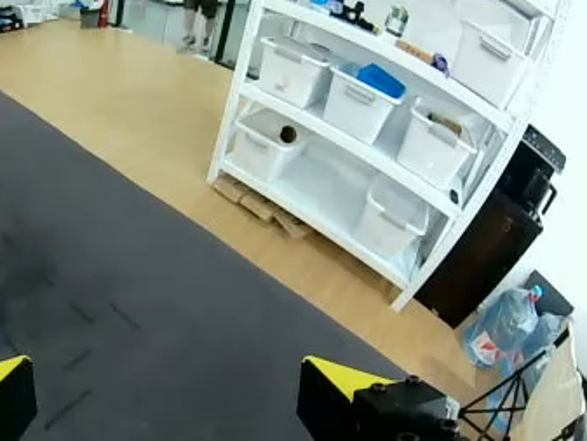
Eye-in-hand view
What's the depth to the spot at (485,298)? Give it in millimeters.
The camera is 1606 mm from the spot at (485,298).
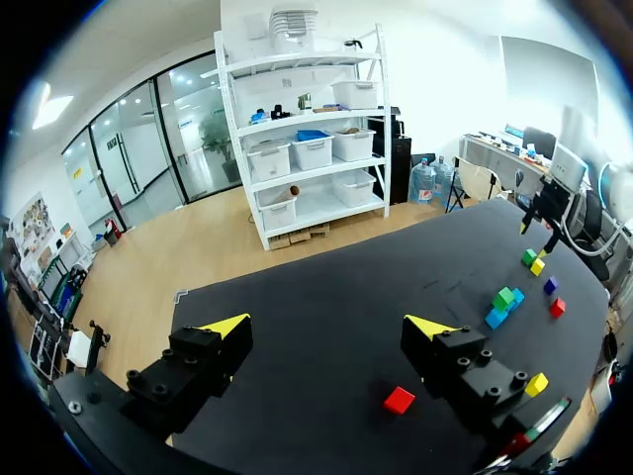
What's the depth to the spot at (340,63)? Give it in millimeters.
The camera is 1289 mm from the spot at (340,63).
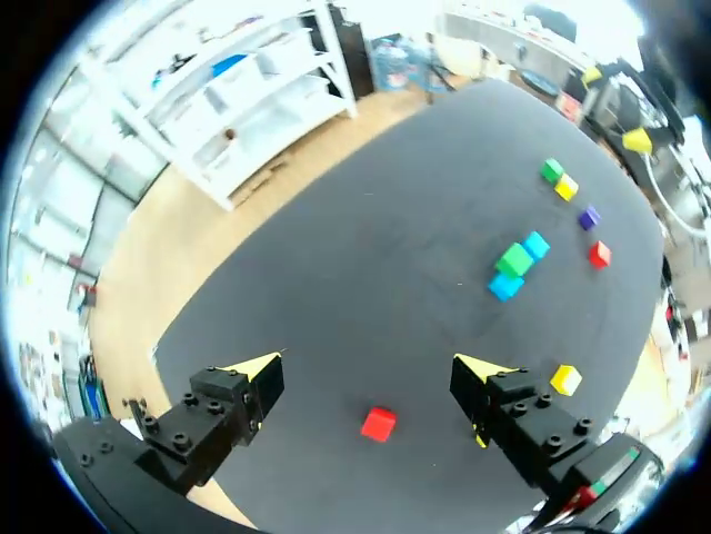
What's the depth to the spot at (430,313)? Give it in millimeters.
The camera is 283 mm from the spot at (430,313).
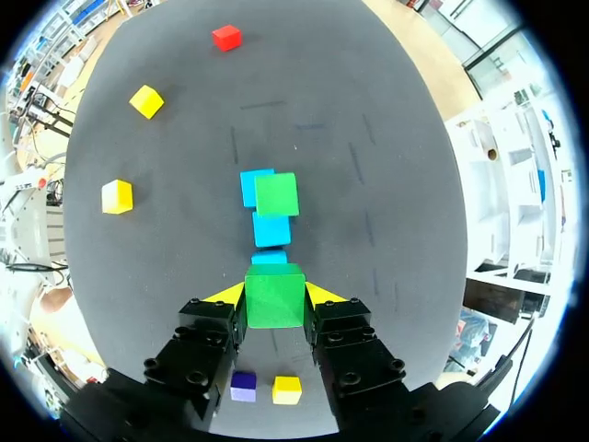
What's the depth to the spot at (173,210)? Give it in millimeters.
The camera is 185 mm from the spot at (173,210).
